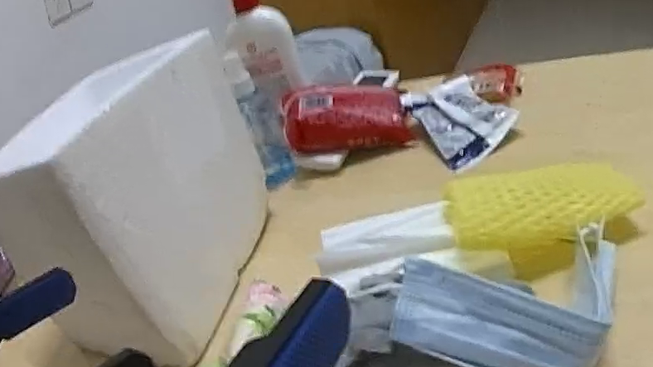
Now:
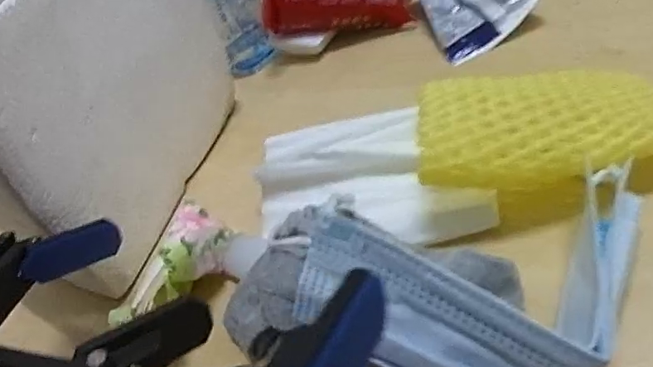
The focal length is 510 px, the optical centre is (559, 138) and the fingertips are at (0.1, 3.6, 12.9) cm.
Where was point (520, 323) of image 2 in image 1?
[553, 310]
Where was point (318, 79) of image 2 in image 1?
[344, 188]
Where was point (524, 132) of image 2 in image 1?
[529, 207]
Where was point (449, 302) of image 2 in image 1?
[504, 307]
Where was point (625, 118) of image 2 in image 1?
[596, 193]
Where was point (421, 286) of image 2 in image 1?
[482, 298]
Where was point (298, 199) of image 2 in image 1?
[356, 273]
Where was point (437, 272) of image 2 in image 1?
[493, 286]
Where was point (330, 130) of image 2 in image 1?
[374, 222]
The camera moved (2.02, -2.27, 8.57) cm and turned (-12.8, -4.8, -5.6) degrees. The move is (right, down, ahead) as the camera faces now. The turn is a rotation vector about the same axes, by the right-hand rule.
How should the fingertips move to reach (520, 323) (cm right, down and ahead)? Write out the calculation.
Match in image 1: (553, 310)
Lens distortion: small
Without the rotation = (553, 310) rotated by (12.8, 4.8, 5.6) degrees = (585, 191)
Shift in y = 191 − 323 = -132 px
Pixels from centre = 191 − 138 = 53 px
Depth = (focal length × move down − pixels from centre × move ahead) / shift = (510 × (-2.27) − 53 × 8.57) / (-132) = (-1157.7 − 454.21) / (-132) = -1611.91 / (-132) = 12.2 cm
Right of the camera ≈ -1.0 cm
Down from the camera ≈ 4.6 cm
Offset = (right, down, depth) − fingertips = (-1.0, 4.6, 12.2) − (0.1, 3.6, 12.9) = (-1.1, 1.0, -0.7) cm
Between the fingers? yes
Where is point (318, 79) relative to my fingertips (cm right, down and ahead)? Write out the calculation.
Match in image 1: (344, 188)
Lens distortion: large, but it mostly cancels out here
Without the rotation = (344, 188) rotated by (12.8, 4.8, 5.6) degrees = (393, 55)
Shift in x = 393 − 318 = 75 px
Pixels from centre = 393 − 559 = -166 px
Depth = (focal length × move right − pixels from centre × move ahead) / shift = (510 × 2.02 − (-166) × 8.57) / 75 = (1030.2 − (-1422.62)) / 75 = 2452.82 / 75 = 32.7 cm
Right of the camera ≈ -16.9 cm
Down from the camera ≈ -4.2 cm
Offset = (right, down, depth) − fingertips = (-16.9, -4.2, 32.7) − (0.1, 3.6, 12.9) = (-17.0, -7.8, 19.8) cm
Between the fingers? no
